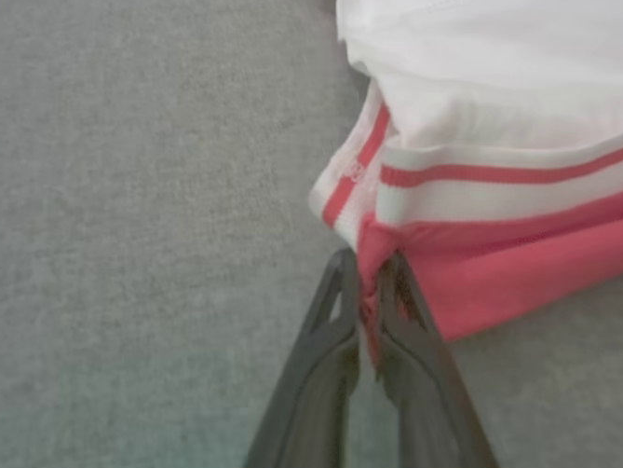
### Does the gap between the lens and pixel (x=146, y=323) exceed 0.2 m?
no

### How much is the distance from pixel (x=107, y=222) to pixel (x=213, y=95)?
~0.057 m

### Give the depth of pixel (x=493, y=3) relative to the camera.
~0.158 m

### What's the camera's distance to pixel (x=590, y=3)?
~0.152 m

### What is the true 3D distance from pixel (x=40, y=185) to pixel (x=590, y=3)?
~0.198 m

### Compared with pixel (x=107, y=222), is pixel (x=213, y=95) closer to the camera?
no

